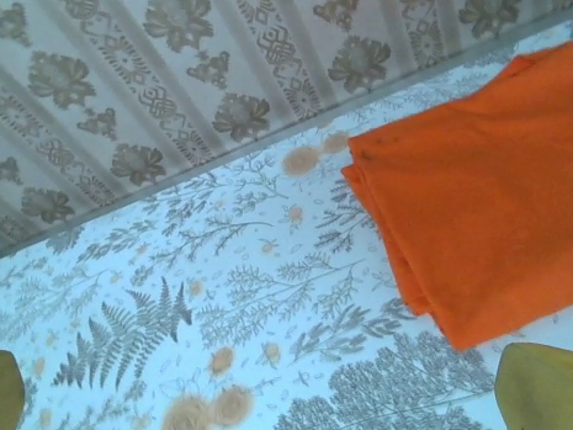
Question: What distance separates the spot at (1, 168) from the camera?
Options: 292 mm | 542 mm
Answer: 542 mm

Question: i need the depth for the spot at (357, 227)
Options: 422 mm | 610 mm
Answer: 422 mm

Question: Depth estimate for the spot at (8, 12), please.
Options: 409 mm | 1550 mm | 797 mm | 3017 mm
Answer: 409 mm

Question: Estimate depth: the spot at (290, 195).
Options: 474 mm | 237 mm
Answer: 474 mm

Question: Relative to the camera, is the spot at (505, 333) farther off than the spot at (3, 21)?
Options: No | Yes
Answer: No

